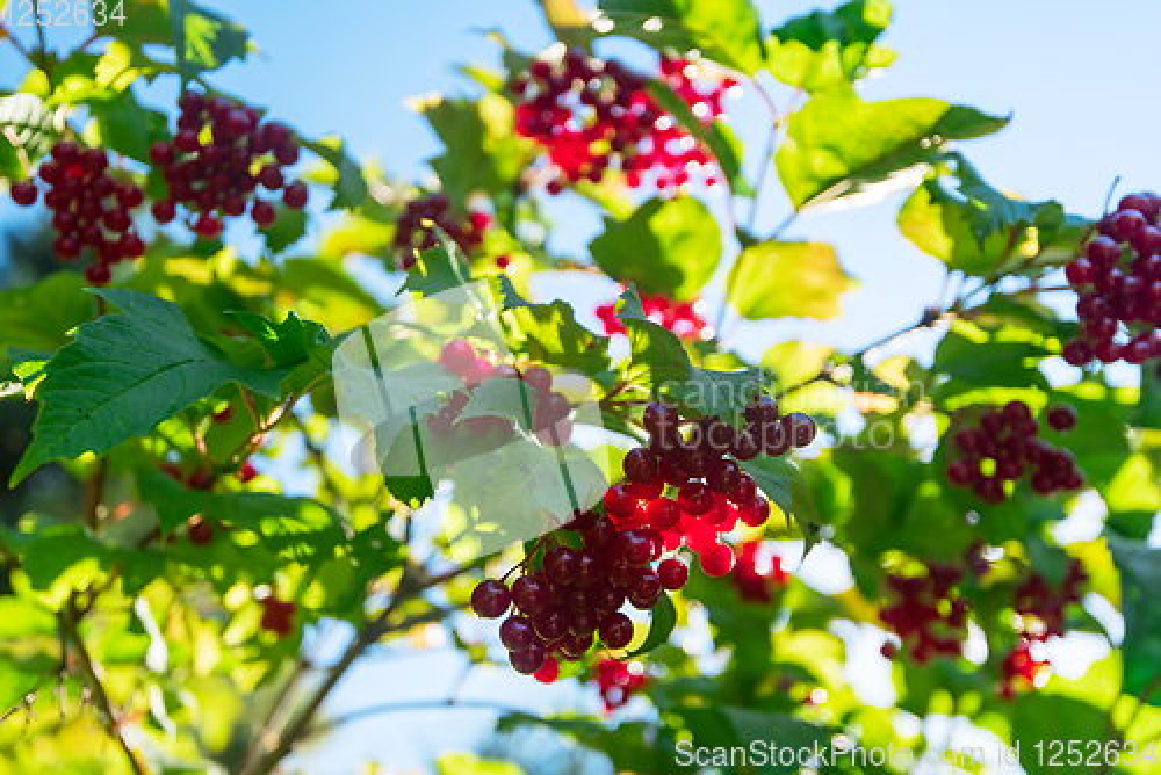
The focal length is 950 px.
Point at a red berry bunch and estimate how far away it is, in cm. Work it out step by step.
Pixel: (702, 479)
Endpoints: (618, 527), (806, 416)
Size in the image = sqrt((806 - 618)**2 + (527 - 416)**2) = 218 px
True size ~ 5.4 cm
Distance = focal length * true size / size in the image = 950 * 5.4 / 218 = 23.5 cm
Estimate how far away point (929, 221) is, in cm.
35.2
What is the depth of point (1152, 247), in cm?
30.2
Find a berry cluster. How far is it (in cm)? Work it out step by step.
Pixel: (579, 592)
Endpoints: (500, 629), (662, 548)
Size in the image = sqrt((662 - 500)**2 + (629 - 548)**2) = 181 px
True size ~ 4.4 cm
Distance = focal length * true size / size in the image = 950 * 4.4 / 181 = 23.1 cm
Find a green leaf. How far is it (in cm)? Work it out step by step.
Pixel: (126, 379)
Endpoints: (12, 474), (284, 370)
Size in the image = sqrt((284 - 12)**2 + (474 - 370)**2) = 291 px
True size ~ 6.7 cm
Distance = focal length * true size / size in the image = 950 * 6.7 / 291 = 21.9 cm
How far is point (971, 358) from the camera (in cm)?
35.1
